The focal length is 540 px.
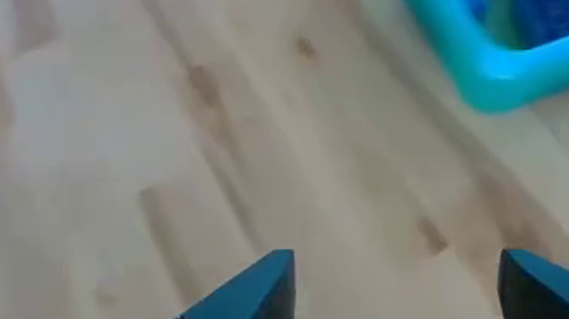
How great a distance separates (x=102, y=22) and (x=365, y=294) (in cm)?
24.6

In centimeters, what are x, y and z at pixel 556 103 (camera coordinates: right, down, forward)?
(15.9, -3.3, 30.2)

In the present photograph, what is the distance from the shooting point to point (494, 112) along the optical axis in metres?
0.301

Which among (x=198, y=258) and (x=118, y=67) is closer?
(x=198, y=258)

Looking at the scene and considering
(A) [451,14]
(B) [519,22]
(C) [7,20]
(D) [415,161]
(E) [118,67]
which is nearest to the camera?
(A) [451,14]

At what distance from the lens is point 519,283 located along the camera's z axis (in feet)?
0.300

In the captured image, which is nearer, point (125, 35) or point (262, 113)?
point (262, 113)

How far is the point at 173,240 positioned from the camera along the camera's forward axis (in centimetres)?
29.2

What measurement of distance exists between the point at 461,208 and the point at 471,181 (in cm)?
1.7

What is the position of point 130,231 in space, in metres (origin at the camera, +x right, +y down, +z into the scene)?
(-0.080, 0.038, 0.298)

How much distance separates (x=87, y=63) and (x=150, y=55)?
0.128 ft

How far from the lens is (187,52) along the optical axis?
353mm

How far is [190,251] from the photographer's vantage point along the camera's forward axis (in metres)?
0.288

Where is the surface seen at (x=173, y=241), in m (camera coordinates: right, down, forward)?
(-0.056, 0.043, 0.292)

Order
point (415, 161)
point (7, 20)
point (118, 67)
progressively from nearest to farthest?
point (415, 161) → point (118, 67) → point (7, 20)

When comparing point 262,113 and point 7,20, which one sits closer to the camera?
point 262,113

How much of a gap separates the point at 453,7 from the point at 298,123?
0.350ft

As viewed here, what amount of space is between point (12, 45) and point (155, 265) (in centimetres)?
18.5

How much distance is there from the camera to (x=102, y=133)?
33.1 cm

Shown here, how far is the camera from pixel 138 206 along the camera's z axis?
305mm

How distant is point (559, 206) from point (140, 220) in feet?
0.734

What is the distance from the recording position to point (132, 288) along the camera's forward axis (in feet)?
0.925

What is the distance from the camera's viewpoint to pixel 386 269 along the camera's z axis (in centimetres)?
26.8
